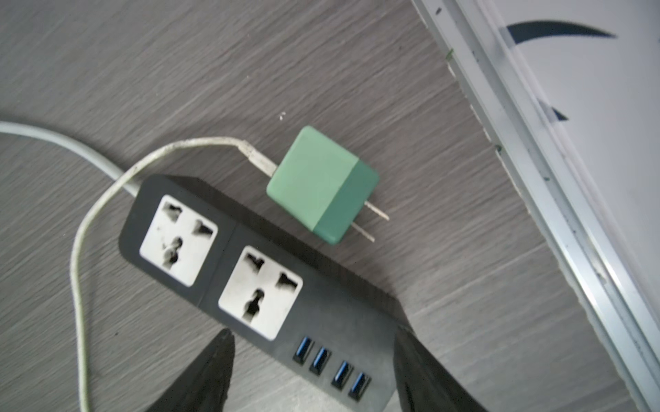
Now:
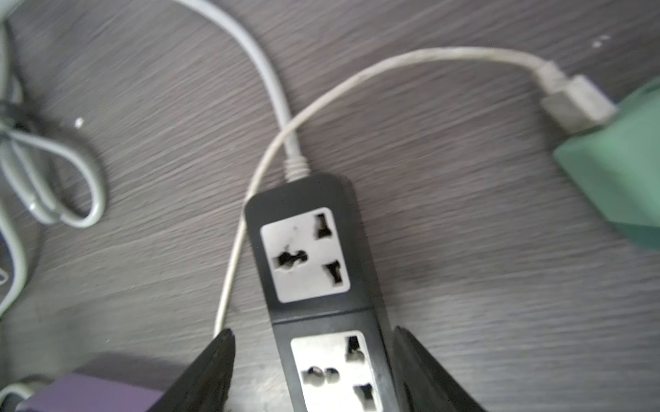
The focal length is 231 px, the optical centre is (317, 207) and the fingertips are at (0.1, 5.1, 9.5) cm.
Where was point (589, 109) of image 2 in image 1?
[262, 168]
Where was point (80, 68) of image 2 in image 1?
out of view
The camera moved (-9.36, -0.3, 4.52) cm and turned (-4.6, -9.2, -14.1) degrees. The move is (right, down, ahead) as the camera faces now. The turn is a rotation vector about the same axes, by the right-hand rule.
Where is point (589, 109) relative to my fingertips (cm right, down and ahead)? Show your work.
Match in image 1: (262, 168)
Lens distortion: small
Without the rotation = (262, 168) rotated by (4.6, 9.2, 14.1) degrees = (312, 142)
Shift in x = 312 - 589 = -277 px
Pixels from centre = 312 - 317 = -5 px
Depth = (focal length * move right - pixels from centre * move ahead) / shift = (231 * (-9.36) - (-5) * 4.52) / (-277) = (-2162.16 - (-22.6)) / (-277) = -2139.56 / (-277) = 7.7 cm
Right of the camera ≈ 9.1 cm
Down from the camera ≈ -3.1 cm
Offset = (right, down, depth) - fingertips = (9.1, -3.1, 7.7) - (0.1, 5.1, 9.5) = (9.0, -8.2, -1.8) cm
Between the fingers? no
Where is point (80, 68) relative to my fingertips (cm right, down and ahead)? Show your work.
Match in image 1: out of view, so can't triangulate
Depth ≈ 17.2 cm
Right of the camera ≈ -17.7 cm
Down from the camera ≈ -9.7 cm
Offset = (right, down, depth) - fingertips = (-17.7, -9.7, 17.2) - (0.1, 5.1, 9.5) = (-17.8, -14.8, 7.7) cm
Between the fingers? no
